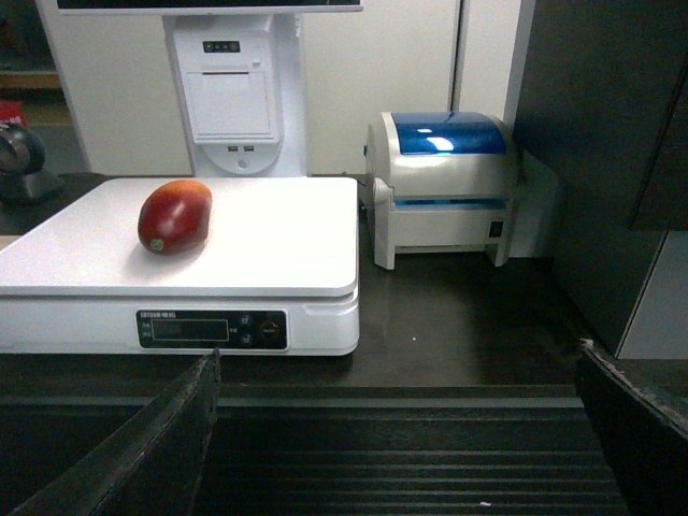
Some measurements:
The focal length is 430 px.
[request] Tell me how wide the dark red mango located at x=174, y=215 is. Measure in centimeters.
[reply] To grasp the dark red mango located at x=174, y=215, the gripper must open about 6.2 centimeters.
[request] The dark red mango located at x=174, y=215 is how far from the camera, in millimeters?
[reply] The camera is separated from the dark red mango located at x=174, y=215 by 383 millimeters.
